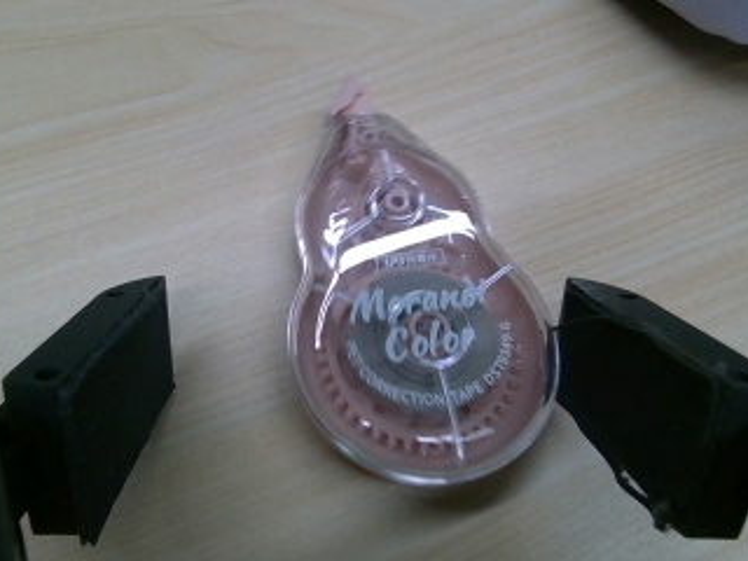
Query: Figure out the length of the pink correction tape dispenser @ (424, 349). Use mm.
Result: ~66 mm.
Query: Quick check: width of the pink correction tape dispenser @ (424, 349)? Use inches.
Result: ~1.8 in.
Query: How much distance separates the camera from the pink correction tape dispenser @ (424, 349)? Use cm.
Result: ~9.8 cm.
